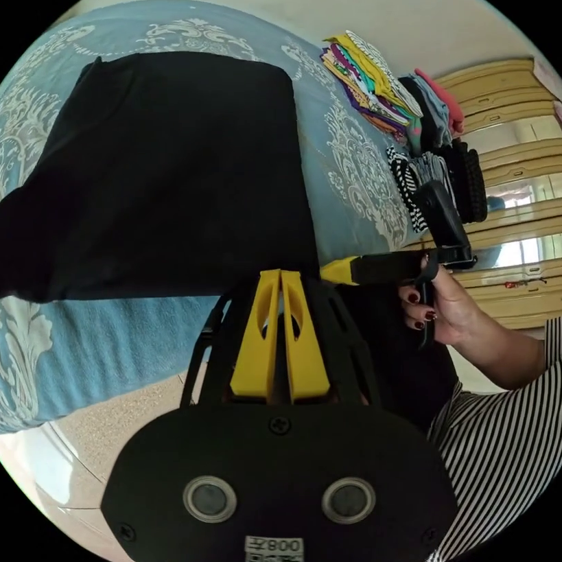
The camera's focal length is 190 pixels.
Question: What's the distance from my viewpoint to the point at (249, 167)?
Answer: 0.277 m.

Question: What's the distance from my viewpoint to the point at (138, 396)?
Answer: 0.697 m.

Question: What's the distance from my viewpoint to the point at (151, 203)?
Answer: 0.185 m.

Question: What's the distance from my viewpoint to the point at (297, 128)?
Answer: 0.388 m.

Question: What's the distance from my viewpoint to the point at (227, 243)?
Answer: 0.238 m.

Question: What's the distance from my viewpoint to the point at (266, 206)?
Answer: 0.283 m.

